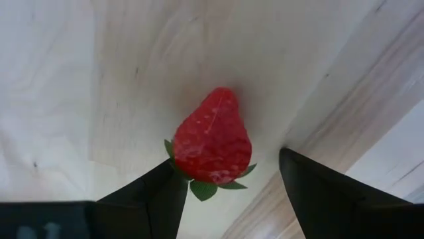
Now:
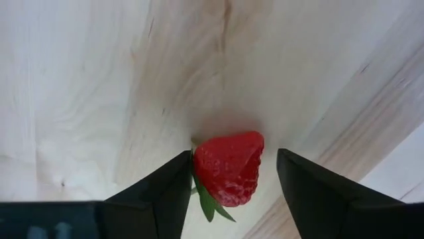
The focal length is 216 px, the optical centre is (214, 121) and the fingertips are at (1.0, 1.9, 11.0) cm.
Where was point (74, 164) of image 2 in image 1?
[43, 142]
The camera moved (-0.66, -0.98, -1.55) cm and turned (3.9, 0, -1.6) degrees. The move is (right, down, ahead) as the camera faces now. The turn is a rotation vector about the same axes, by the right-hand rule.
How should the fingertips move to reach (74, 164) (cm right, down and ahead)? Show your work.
In image 1: (43, 142)
Lens distortion: small
With the camera's turn undone = (43, 142) rotated by (-3.9, 0, 1.6) degrees = (41, 152)
Shift in x = 41 - 74 = -33 px
Pixels from centre = 41 - 214 = -173 px
Depth = (focal length · move right - pixels from centre · move ahead) / shift = (216 · (-0.66) - (-173) · (-1.55)) / (-33) = (-142.56 - 268.15) / (-33) = -410.71 / (-33) = 12.4 cm
Right of the camera = (x - centre x) · depth / focal length = (74 - 214) · 12.4 / 216 = -8.0 cm
Down from the camera = (y - centre y) · depth / focal length = (164 - 121) · 12.4 / 216 = 2.5 cm
Offset = (right, down, depth) - fingertips = (-8.0, 2.5, 12.4) - (1.0, 1.9, 11.0) = (-9.0, 0.6, 1.4) cm
Is that point where the fingertips would close? no
